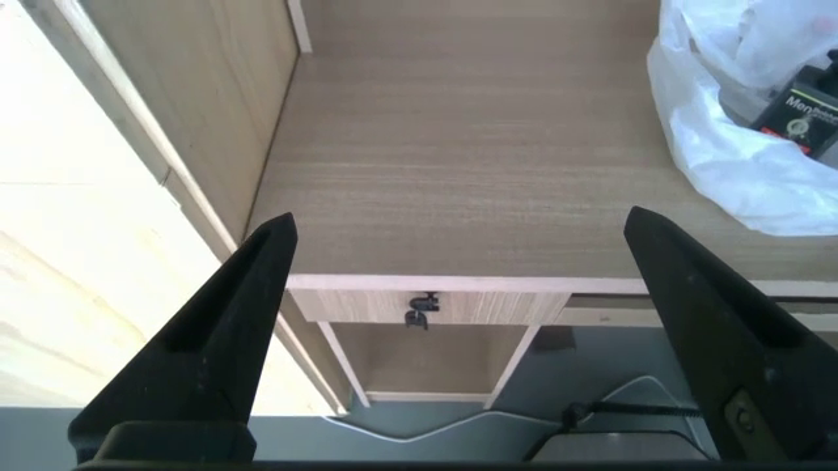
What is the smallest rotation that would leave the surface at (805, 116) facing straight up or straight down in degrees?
About 84 degrees.
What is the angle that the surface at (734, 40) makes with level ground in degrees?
About 22 degrees.
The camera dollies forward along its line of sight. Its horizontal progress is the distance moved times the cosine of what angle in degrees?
About 56 degrees.
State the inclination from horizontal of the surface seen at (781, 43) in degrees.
About 59 degrees.
